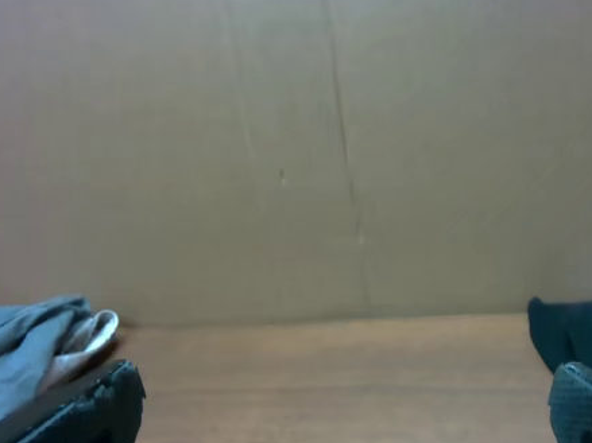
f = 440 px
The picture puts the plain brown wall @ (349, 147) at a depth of sixty-two centimetres.
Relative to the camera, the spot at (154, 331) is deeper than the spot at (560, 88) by twenty-seven centimetres.
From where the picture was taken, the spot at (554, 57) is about fifty-two centimetres away.
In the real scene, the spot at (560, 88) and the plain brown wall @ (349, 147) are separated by twenty-nine centimetres, point to point.
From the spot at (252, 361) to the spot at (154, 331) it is twenty-four centimetres.
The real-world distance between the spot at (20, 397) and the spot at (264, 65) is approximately fifty-four centimetres.
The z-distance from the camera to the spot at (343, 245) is sixty-eight centimetres.
